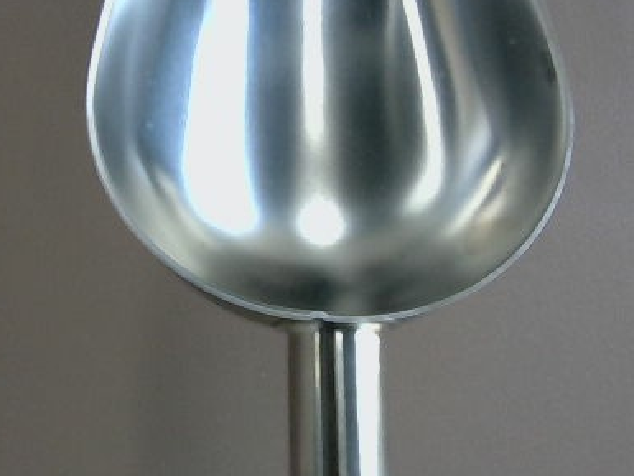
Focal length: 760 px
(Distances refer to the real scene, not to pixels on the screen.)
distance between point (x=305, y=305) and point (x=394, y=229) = 2.3 cm
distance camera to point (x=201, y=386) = 31.1 cm
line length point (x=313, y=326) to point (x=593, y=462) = 25.3 cm
